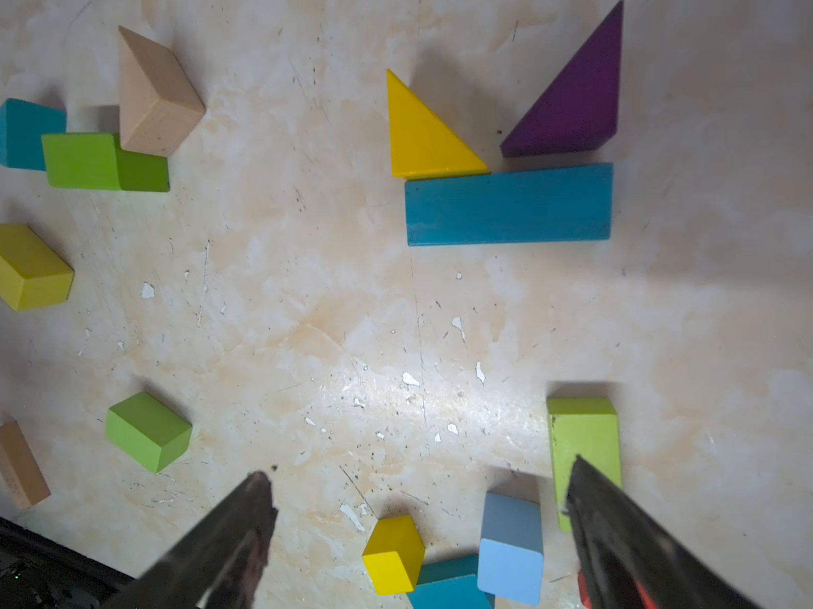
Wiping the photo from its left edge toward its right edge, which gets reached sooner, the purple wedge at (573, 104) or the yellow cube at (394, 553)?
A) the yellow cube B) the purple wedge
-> A
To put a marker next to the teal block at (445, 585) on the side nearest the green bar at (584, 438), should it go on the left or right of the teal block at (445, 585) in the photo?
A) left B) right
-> B
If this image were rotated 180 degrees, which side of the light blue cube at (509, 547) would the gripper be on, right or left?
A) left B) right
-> B
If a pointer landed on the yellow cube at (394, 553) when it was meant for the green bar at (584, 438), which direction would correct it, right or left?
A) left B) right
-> B
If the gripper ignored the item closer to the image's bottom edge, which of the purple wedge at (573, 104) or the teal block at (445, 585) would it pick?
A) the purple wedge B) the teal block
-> A
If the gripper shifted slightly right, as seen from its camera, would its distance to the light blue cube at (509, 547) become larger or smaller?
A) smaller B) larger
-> A
